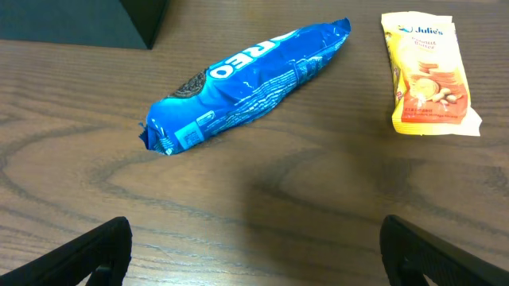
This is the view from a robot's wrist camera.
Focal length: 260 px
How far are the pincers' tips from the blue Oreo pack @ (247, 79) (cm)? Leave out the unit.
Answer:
12.9
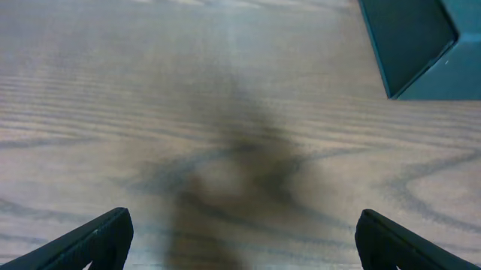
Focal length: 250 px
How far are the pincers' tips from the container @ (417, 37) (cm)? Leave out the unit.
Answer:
22.5
